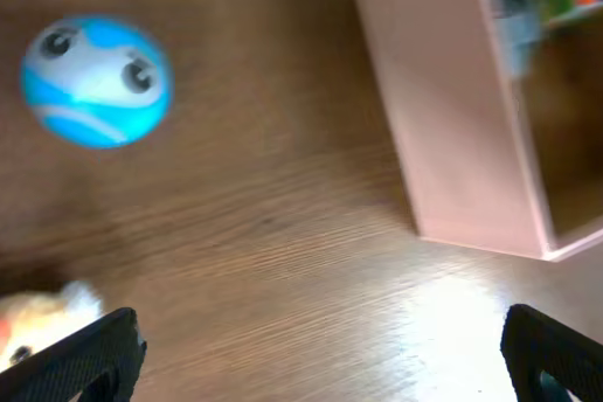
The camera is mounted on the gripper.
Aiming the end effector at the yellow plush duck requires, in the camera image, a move down.
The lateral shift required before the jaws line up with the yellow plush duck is 12.8 centimetres left.
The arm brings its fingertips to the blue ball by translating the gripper 9.3 centimetres left, 4.8 centimetres up and 8.8 centimetres forward.
